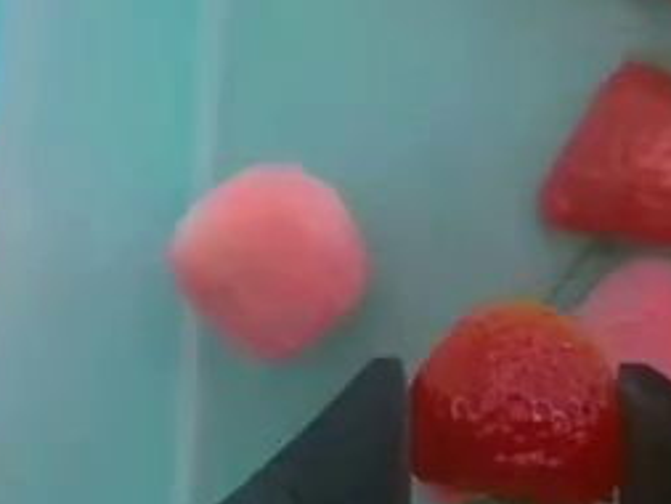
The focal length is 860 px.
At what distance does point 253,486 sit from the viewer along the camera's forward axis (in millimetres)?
75

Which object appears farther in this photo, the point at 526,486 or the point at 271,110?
the point at 271,110

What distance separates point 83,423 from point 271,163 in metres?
0.057

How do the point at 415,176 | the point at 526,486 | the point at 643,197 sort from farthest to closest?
the point at 415,176, the point at 643,197, the point at 526,486

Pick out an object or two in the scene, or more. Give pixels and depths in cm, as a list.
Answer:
- red strawberry (515, 404): 8.9 cm

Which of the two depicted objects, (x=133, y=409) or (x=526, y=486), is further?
(x=133, y=409)

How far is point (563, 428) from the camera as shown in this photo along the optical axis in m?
0.089

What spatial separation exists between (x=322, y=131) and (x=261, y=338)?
4.2cm

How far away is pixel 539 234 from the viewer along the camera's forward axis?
15.3 centimetres

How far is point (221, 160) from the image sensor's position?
0.159 m

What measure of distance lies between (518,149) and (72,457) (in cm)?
9.7

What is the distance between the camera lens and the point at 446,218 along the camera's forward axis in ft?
0.508

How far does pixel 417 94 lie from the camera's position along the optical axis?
0.157 metres

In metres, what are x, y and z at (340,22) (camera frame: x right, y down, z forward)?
(0.001, -0.042, 0.160)

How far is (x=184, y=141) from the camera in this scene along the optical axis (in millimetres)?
160

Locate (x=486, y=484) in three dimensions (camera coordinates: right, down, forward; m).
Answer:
(0.016, 0.025, 0.090)

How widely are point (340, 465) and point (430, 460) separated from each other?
0.018 meters

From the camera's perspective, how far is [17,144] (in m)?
0.163
